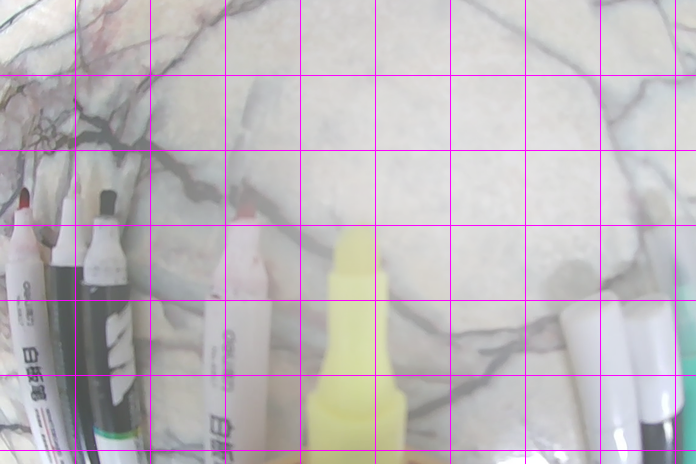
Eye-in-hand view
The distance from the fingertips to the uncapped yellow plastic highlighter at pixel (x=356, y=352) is 5.0 centimeters.
